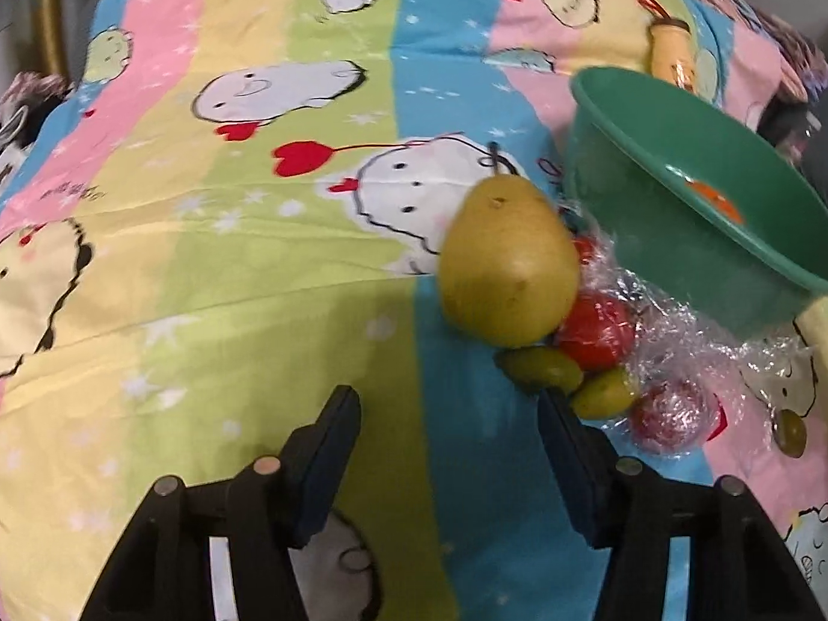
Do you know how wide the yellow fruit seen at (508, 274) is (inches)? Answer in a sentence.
The true width of the yellow fruit seen at (508, 274) is 1.9 inches.
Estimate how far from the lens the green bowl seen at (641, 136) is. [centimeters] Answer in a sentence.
The distance from the camera to the green bowl seen at (641, 136) is 24.1 centimeters.
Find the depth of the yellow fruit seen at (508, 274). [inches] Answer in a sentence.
The distance between the lens and the yellow fruit seen at (508, 274) is 4.5 inches.
